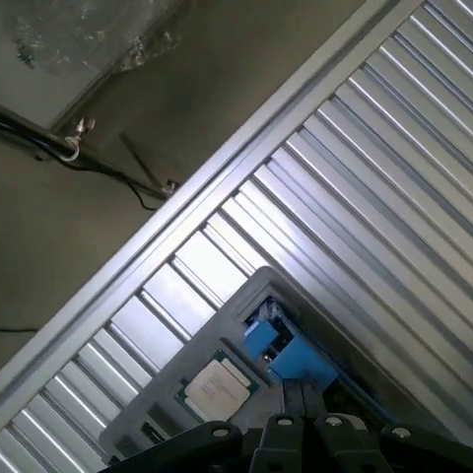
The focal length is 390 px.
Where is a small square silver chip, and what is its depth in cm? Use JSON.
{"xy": [216, 387], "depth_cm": 30.8}
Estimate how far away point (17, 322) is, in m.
1.165
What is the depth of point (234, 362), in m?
0.312
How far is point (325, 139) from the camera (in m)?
0.339
